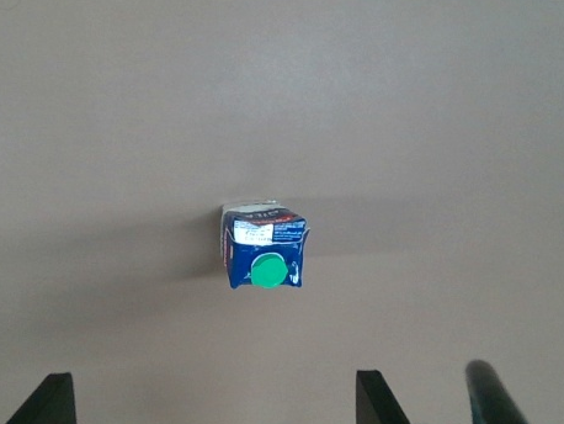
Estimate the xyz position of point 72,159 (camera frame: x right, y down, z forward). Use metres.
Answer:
(-0.273, -0.068, 0.600)

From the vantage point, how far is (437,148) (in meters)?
0.65

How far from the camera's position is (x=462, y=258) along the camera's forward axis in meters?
0.68

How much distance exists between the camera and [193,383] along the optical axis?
66.7 cm

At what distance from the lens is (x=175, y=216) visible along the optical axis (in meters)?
0.63

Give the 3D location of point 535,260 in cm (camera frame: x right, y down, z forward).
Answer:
(35.1, 6.8, 68.9)

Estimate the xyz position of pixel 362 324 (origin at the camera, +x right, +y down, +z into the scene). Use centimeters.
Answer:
(11.2, 15.7, 67.8)

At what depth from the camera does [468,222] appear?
2.198ft

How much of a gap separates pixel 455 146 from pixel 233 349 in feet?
1.34

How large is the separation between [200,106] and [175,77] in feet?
0.16

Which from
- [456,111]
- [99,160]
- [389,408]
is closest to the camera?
[389,408]

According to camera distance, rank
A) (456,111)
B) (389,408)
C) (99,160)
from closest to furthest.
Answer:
(389,408) → (99,160) → (456,111)

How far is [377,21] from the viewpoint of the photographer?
61.4 cm

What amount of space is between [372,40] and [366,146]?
0.14 metres

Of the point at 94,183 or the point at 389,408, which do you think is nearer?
the point at 389,408

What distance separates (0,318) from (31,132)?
0.26 meters

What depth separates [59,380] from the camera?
15.0 cm

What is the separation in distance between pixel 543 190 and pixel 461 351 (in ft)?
0.83

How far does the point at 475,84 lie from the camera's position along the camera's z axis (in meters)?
0.64

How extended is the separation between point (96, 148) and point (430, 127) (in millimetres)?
439

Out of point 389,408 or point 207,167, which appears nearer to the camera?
point 389,408

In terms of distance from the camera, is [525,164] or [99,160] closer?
[99,160]

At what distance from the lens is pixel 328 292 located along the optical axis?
2.184ft
